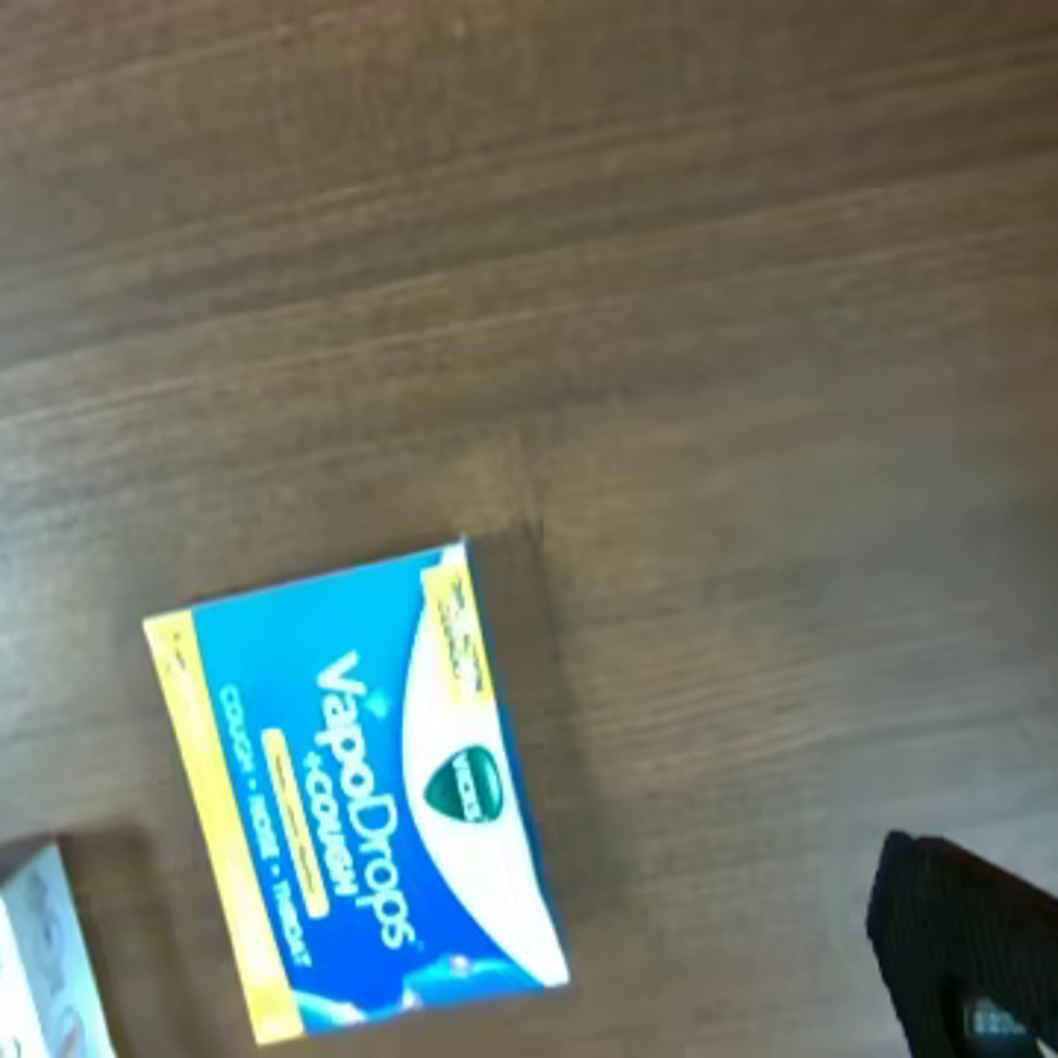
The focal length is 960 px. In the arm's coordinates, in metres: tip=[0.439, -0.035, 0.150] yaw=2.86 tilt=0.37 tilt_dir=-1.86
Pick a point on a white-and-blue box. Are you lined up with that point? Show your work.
White-and-blue box: at (327, 686)
Spot straight below the gripper: (441, 641)
Offset right in the picture ≈ -0.027 m
Offset up in the picture ≈ -0.011 m
Picture right, in the arm's axes = (cos(yaw), sin(yaw)) = (cos(2.86), sin(2.86)) = (-0.961, 0.278)
Picture up, in the arm's axes = (-sin(yaw), cos(yaw)) = (-0.278, -0.961)
Move = offset right × picture right + offset up × picture up = -0.027 × (-0.961, 0.278) + (-0.011) × (-0.278, -0.961) = (0.029, 0.003) m
Goal = tip + move = (0.439, -0.035) + (0.029, 0.003) = (0.468, -0.032) m
Length of the move = √(0.029² + 0.003²) = 0.029 m
Lined up (within 0.02 m)? 0.029 ≥ 0.02, so no
